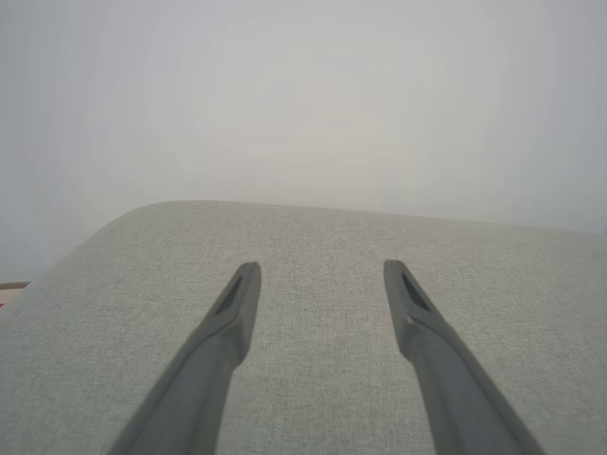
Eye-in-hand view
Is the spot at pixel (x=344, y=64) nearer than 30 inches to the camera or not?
yes
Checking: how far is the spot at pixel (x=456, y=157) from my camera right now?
Looks like 24.4 inches.
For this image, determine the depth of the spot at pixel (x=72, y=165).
Roughly 27.4 inches from the viewpoint.
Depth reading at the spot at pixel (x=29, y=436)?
The camera is 7.6 inches from the spot at pixel (x=29, y=436).
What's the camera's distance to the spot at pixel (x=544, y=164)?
24.0 inches.
